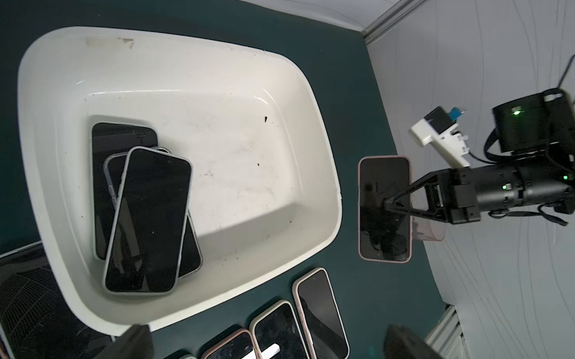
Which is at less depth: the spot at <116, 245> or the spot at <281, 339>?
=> The spot at <116, 245>
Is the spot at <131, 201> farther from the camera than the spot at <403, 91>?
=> No
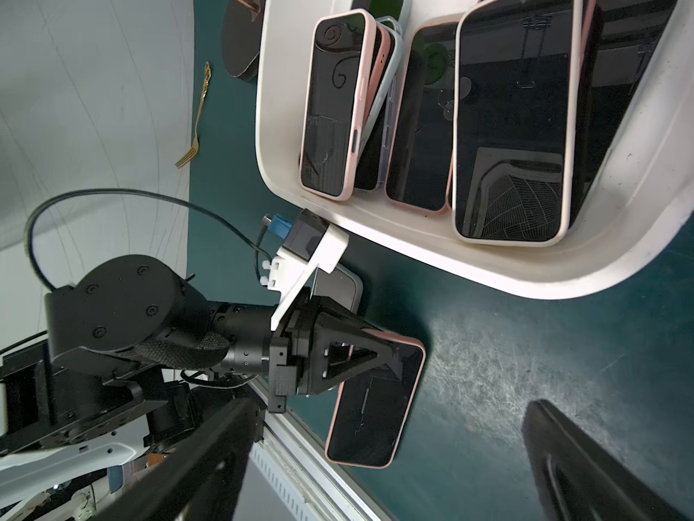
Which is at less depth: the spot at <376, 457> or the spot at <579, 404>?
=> The spot at <579, 404>
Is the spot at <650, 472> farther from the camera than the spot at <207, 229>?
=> No
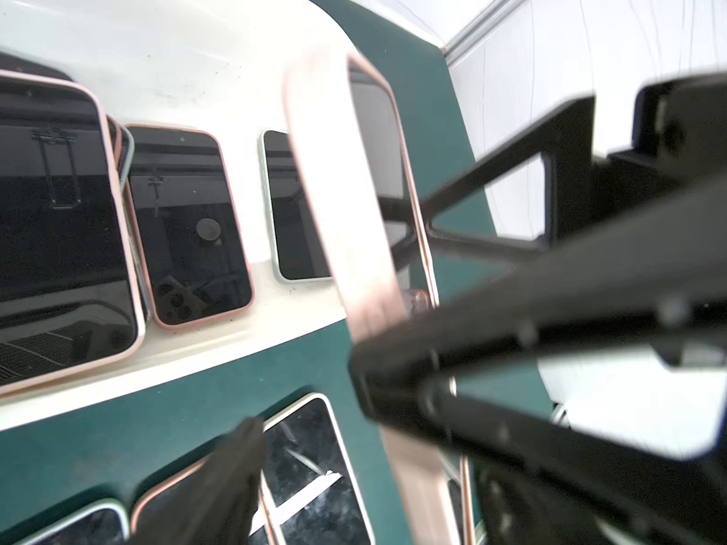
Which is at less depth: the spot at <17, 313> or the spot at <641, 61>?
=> The spot at <17, 313>
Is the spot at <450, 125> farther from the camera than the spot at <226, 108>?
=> Yes
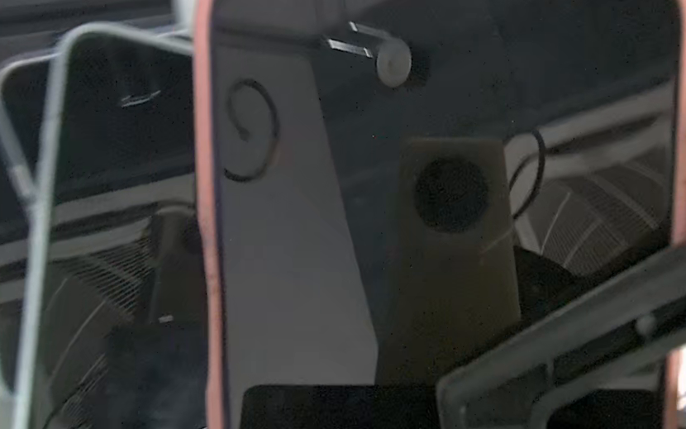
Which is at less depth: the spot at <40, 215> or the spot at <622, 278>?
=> The spot at <622, 278>
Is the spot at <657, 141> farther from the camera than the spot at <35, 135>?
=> No
